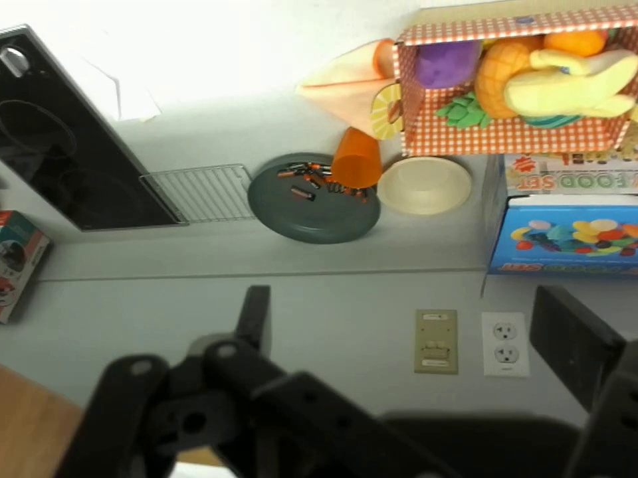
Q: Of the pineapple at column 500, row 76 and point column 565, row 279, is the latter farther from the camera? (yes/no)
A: Yes
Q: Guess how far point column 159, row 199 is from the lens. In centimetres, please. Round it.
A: 104
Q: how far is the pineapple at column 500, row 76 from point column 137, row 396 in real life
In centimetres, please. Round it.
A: 58
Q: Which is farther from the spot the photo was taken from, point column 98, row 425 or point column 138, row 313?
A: point column 138, row 313
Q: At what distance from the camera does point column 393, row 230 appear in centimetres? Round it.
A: 99
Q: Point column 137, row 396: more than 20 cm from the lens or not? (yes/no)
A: No
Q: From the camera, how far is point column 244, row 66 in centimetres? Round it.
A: 72
